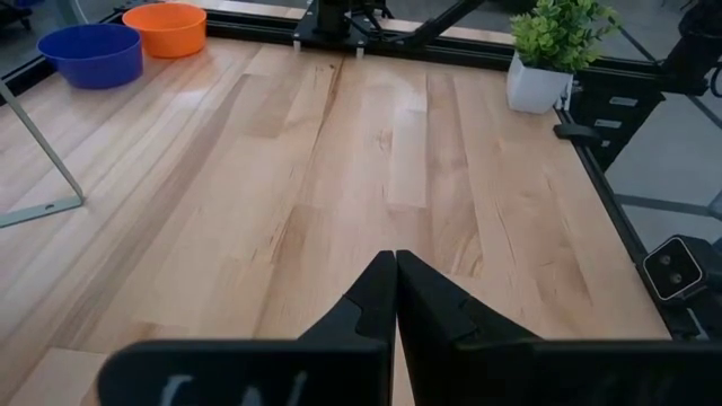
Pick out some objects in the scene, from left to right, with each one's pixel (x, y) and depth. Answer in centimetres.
- metal bracket: [65, 203], 34.8 cm
- blue plastic bowl: [96, 55], 53.7 cm
- orange plastic bowl: [168, 31], 54.5 cm
- potted green plant: [557, 40], 46.1 cm
- black drawer cabinet: [616, 114], 68.0 cm
- black camera: [681, 267], 30.3 cm

